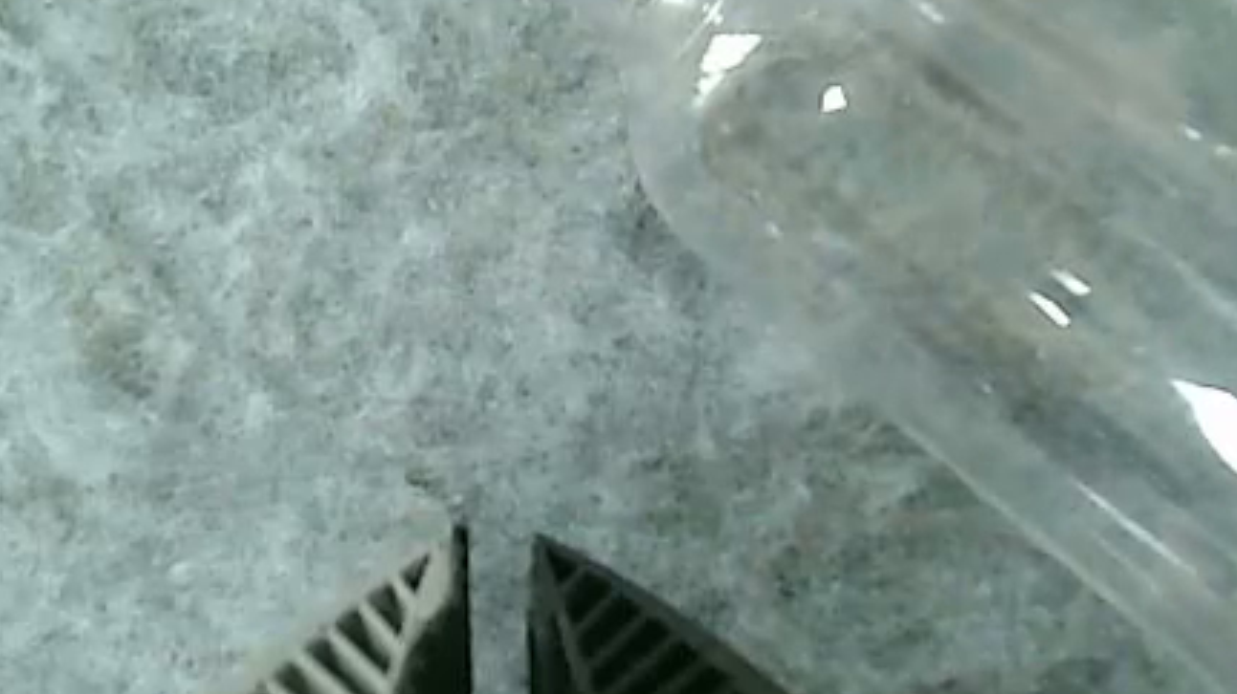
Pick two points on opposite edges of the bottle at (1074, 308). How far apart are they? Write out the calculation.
Actual span ~ 4.6 cm
Opposite edges: (959, 473), (1188, 147)
Span in the image = sqrt((1188 - 959)**2 + (473 - 147)**2) = 398 px
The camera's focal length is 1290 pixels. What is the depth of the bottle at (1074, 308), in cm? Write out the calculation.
Distance = focal length * actual span / span in the image = 1290 * 4.6 / 398 = 14.9 cm
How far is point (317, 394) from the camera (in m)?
0.15
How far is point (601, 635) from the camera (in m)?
0.11
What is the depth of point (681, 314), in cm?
15.1
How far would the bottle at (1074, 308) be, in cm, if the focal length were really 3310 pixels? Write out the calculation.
Distance = focal length * actual span / span in the image = 3310 * 4.6 / 398 = 38.3 cm
